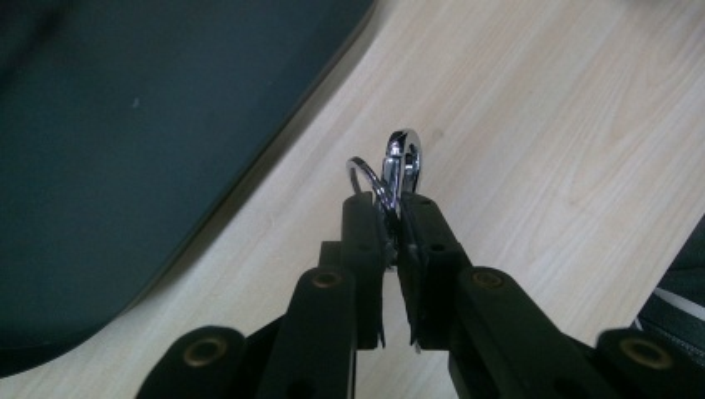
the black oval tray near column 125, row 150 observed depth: 160 millimeters
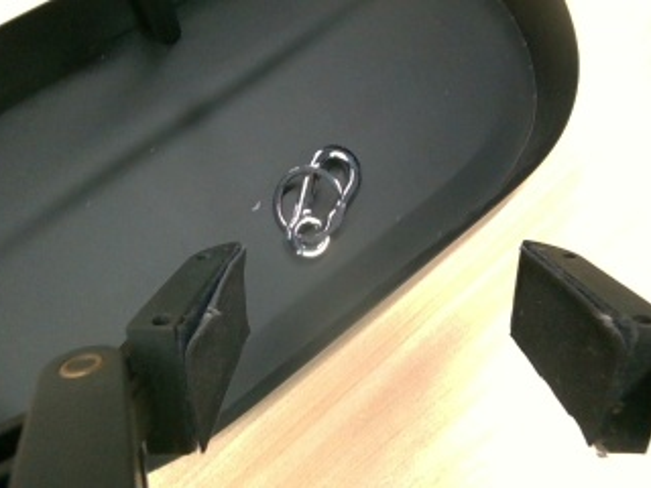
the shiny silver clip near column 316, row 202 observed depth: 184 millimeters
